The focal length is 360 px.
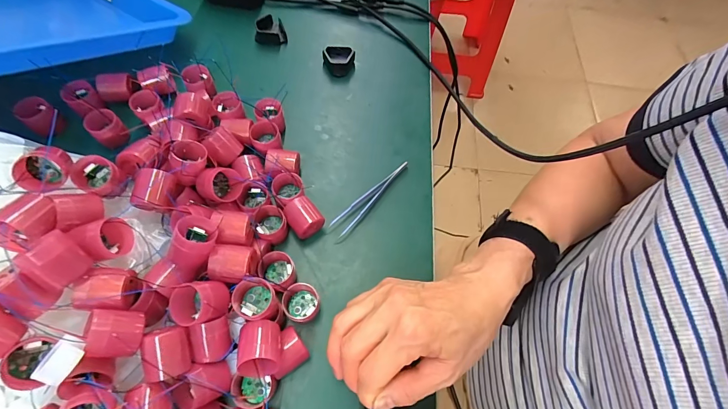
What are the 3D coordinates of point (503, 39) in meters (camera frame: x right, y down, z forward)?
(0.628, -0.740, 1.595)

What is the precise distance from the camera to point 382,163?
388 mm

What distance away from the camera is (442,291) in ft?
0.86

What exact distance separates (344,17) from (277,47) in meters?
0.11

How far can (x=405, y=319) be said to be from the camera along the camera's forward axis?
0.23 meters

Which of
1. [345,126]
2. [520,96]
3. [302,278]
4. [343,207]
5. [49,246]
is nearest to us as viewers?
[49,246]

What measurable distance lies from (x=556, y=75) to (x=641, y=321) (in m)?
1.80

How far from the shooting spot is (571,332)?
284 mm

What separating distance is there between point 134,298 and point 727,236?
359mm

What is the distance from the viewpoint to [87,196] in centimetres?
26.8

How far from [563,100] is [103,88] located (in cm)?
183.3

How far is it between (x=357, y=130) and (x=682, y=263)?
0.30 m

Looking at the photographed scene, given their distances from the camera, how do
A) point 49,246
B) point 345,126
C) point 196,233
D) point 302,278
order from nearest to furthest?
1. point 49,246
2. point 196,233
3. point 302,278
4. point 345,126

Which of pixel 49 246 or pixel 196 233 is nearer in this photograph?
pixel 49 246

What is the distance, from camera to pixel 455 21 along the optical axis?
160.4cm

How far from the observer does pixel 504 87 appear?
162.5 centimetres

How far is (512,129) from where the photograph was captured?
1680mm

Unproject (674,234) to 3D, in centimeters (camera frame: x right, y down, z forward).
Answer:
(16.9, 1.6, 19.3)

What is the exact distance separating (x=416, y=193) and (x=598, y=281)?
0.18 m

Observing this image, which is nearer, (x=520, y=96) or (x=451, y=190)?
(x=451, y=190)

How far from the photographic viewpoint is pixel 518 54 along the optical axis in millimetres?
1619

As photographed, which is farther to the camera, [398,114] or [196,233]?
[398,114]

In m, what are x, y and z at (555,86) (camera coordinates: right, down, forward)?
(0.909, -0.559, 1.688)
